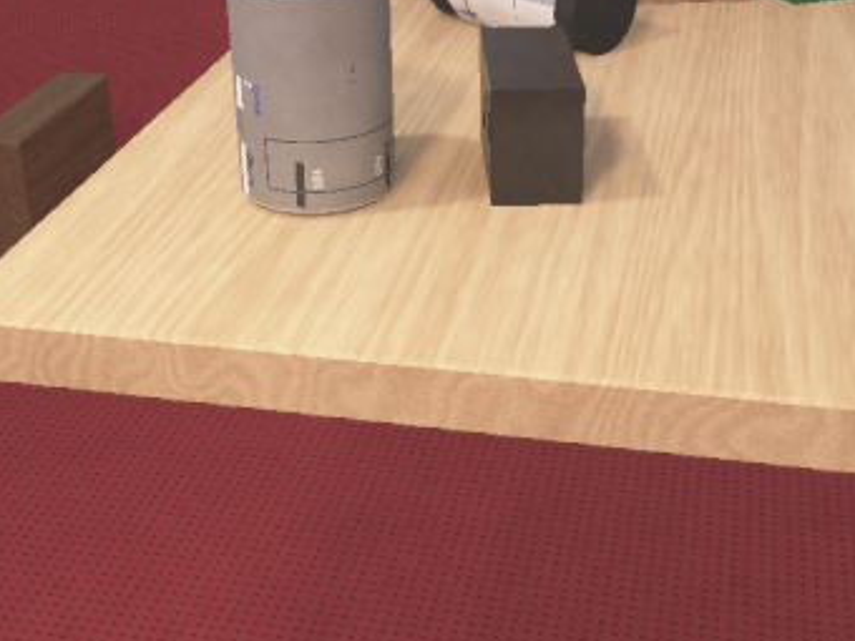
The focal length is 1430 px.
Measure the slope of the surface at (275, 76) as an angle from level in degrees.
Around 90°.
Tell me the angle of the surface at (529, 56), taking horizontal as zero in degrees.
Around 0°.
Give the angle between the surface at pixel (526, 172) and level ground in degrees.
Around 90°.
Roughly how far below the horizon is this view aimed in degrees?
Around 29°.
